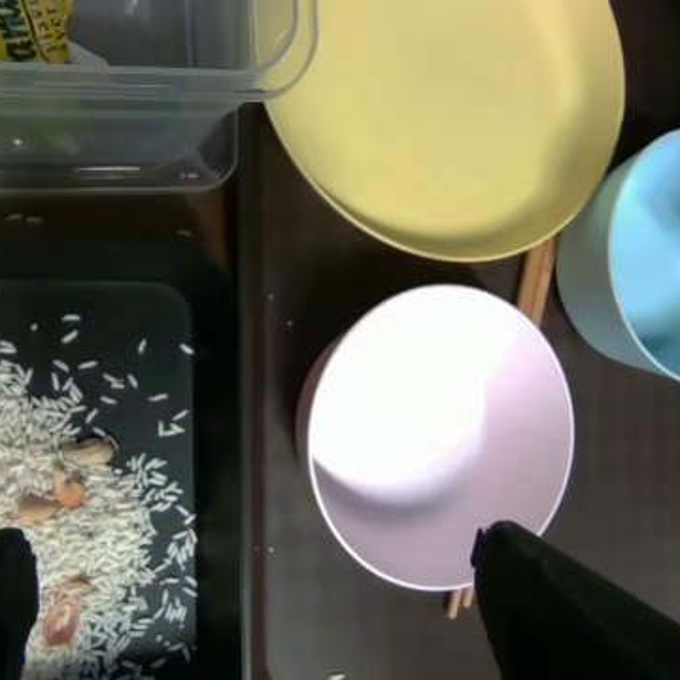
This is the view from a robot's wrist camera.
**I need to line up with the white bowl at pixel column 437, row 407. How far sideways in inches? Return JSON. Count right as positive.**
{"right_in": 3.5}

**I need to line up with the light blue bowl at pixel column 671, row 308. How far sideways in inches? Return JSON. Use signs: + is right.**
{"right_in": 8.7}

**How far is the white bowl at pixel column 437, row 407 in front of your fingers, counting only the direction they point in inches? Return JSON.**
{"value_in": 6.9}

